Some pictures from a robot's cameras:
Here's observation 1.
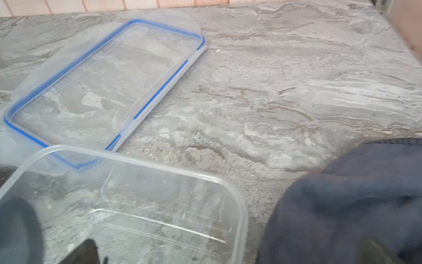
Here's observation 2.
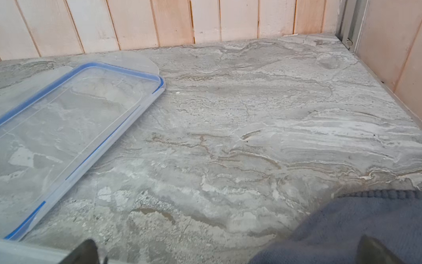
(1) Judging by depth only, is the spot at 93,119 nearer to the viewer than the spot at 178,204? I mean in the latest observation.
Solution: Nope.
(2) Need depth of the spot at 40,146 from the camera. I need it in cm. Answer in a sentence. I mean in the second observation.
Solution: The z-distance from the camera to the spot at 40,146 is 31.2 cm.
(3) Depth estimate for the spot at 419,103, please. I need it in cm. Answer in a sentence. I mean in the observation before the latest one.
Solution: The depth of the spot at 419,103 is 28.6 cm.
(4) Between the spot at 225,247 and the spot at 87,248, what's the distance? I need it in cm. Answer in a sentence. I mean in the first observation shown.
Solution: The distance separating the spot at 225,247 and the spot at 87,248 is roughly 14.7 cm.
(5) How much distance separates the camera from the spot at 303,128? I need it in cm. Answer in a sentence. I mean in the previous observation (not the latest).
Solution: Relative to the camera, the spot at 303,128 sits at a depth of 28.4 cm.
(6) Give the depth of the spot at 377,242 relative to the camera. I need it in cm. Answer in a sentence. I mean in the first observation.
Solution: The spot at 377,242 sits 8.4 cm from the camera.
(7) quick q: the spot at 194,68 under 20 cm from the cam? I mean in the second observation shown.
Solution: Nope.
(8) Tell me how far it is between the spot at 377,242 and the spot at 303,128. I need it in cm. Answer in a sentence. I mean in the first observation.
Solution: The spot at 377,242 and the spot at 303,128 sit about 20.9 cm from each other.
